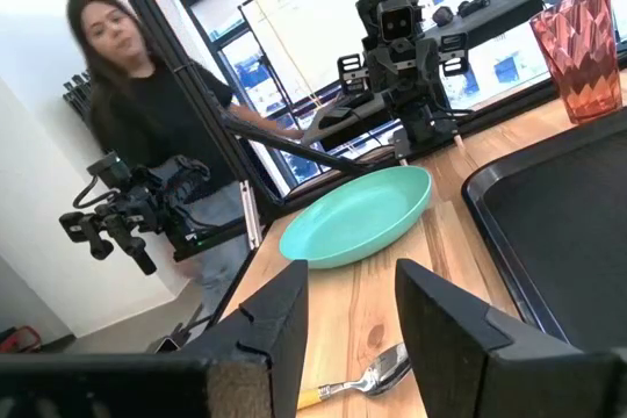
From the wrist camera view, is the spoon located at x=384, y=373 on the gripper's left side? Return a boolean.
False
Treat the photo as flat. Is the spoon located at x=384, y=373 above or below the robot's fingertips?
Below
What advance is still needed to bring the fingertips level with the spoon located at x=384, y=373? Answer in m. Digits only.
0.145
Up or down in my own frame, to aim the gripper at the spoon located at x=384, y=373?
down
